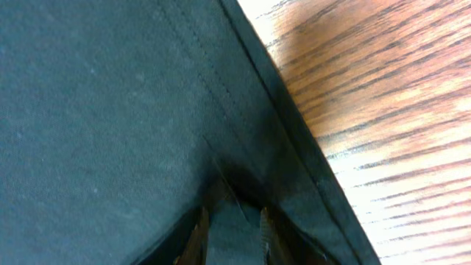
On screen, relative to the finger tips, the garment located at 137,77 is higher.
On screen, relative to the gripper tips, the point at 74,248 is lower.
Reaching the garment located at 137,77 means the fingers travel 0.038 m to the left, 0.051 m up and 0.024 m forward.
